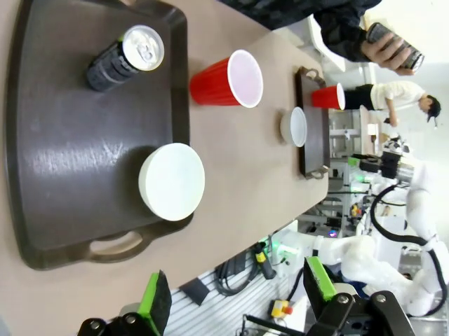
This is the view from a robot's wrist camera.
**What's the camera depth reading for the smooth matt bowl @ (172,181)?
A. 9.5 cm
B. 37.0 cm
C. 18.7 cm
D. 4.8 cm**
B.

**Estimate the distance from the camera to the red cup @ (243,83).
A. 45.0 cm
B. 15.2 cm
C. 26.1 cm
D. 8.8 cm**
A.

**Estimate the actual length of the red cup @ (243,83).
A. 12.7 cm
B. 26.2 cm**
A.

